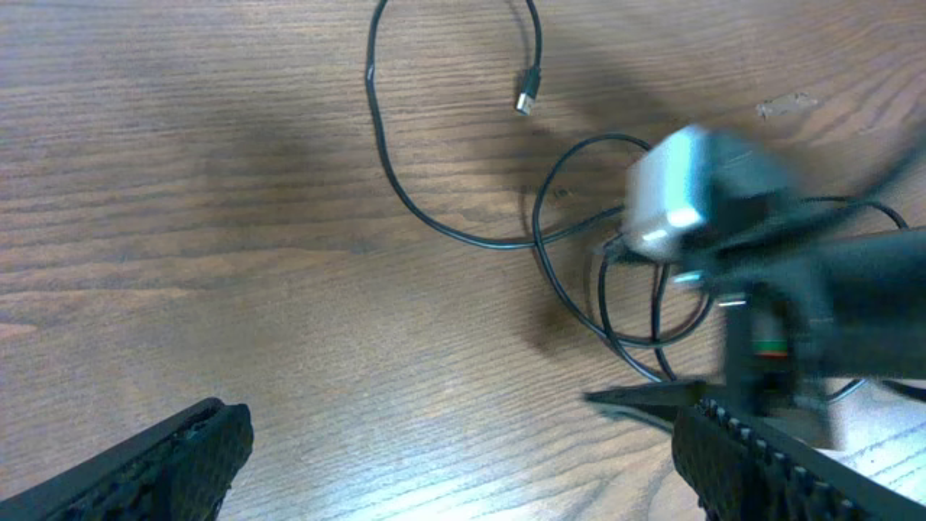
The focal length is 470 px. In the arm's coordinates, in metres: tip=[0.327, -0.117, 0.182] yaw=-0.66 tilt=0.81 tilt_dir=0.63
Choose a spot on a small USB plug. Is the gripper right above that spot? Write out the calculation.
Small USB plug: at (531, 78)
Spot straight below the gripper: (370, 418)
Offset right in the image ~ 0.101 m
Offset up in the image ~ 0.242 m
Image right, in the arm's axes = (cos(yaw), sin(yaw)) = (cos(-0.66), sin(-0.66)) = (0.790, -0.613)
Image up, in the arm's axes = (-sin(yaw), cos(yaw)) = (0.613, 0.790)
Move = offset right * image right + offset up * image up = 0.101 * (0.790, -0.613) + 0.242 * (0.613, 0.790) = (0.228, 0.129) m
New position = tip + move = (0.327, -0.117) + (0.228, 0.129) = (0.555, 0.012) m
Length of the move = sqrt(0.228**2 + 0.129**2) = 0.262 m
Lined up (within 0.02 m)? 0.262 >= 0.02, so no
